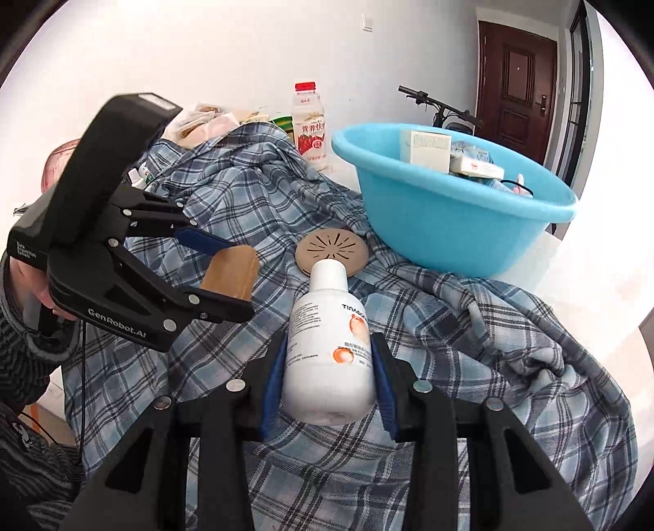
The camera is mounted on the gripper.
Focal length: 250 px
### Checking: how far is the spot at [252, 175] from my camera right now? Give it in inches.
13.3

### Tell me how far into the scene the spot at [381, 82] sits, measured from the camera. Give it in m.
1.126

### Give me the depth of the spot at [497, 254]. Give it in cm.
19.4

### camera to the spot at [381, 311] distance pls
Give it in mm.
226

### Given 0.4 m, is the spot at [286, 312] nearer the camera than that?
yes

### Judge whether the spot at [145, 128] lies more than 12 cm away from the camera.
no

